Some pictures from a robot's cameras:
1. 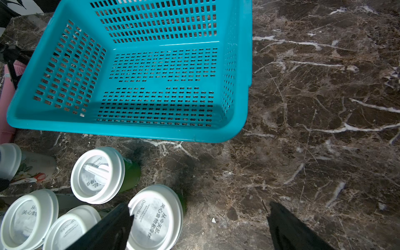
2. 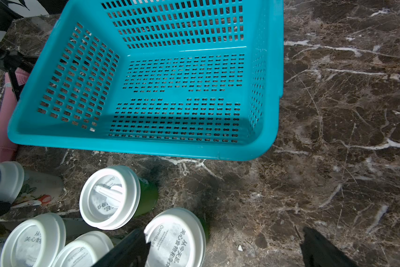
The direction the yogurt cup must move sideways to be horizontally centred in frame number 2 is right.
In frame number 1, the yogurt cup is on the left.
